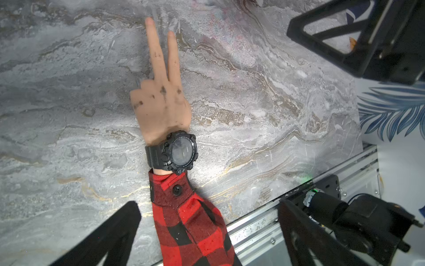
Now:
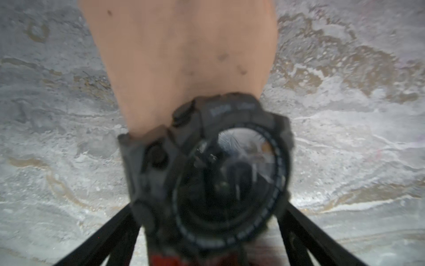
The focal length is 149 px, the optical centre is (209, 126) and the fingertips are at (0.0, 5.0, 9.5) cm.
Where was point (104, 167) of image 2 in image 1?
[119, 173]
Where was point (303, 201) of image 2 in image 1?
[216, 170]
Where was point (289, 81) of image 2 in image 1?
[200, 122]
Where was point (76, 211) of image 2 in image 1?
[99, 204]
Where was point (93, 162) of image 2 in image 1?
[112, 171]
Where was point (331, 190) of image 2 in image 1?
[224, 163]
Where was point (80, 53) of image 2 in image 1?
[110, 120]
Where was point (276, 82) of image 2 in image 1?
[195, 123]
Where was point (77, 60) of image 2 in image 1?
[108, 123]
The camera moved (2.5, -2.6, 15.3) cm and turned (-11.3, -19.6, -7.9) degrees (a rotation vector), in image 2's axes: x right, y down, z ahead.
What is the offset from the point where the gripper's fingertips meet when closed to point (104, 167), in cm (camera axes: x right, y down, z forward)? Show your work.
Same point in image 1: (119, 173)
Lens distortion: small
With the camera's turn undone = (119, 173) rotated by (11.3, 19.6, 7.9) degrees = (178, 131)
Parallax in x = 178 - 104 = 74 px
Pixels from centre = 178 - 209 = -31 px
Depth = (focal length · move right - pixels from centre · move ahead) / parallax = (149 · 2.5 - (-31) · 15.3) / 74 = (372.5 - (-474.3)) / 74 = 846.8 / 74 = 11.4 cm
Right of the camera ≈ -8.0 cm
Down from the camera ≈ 2.9 cm
From the fingertips = (right, down, depth) - fingertips = (-8.0, 2.9, 11.4) - (0.0, 5.0, 9.5) = (-8.0, -2.1, 1.9) cm
Would closing now pinch that exact spot? no
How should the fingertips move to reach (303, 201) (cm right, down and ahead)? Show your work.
Same point in image 1: (216, 170)
Lens distortion: small
With the camera's turn undone = (216, 170) rotated by (11.3, 19.6, 7.9) degrees = (264, 145)
Parallax in y = 145 - 201 = -56 px
Pixels from centre = 145 - 126 = 19 px
Depth = (focal length · move down - pixels from centre · move ahead) / parallax = (149 · (-2.6) - 19 · 15.3) / (-56) = (-387.4 - 290.7) / (-56) = -678.1 / (-56) = 12.1 cm
Right of the camera ≈ 7.7 cm
Down from the camera ≈ 5.8 cm
From the fingertips = (right, down, depth) - fingertips = (7.7, 5.8, 12.1) - (0.0, 5.0, 9.5) = (7.7, 0.8, 2.6) cm
Would closing now pinch that exact spot? no
